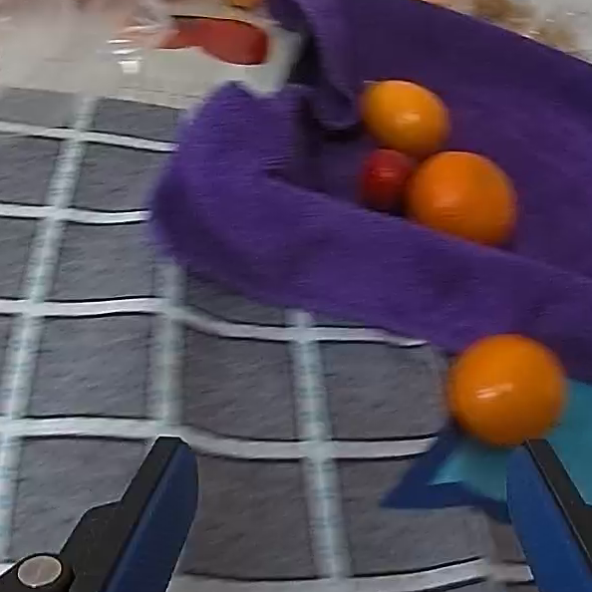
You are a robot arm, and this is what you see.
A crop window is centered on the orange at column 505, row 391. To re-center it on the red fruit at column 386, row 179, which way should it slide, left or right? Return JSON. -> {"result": "left"}
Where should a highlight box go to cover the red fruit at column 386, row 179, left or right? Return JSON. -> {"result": "right"}
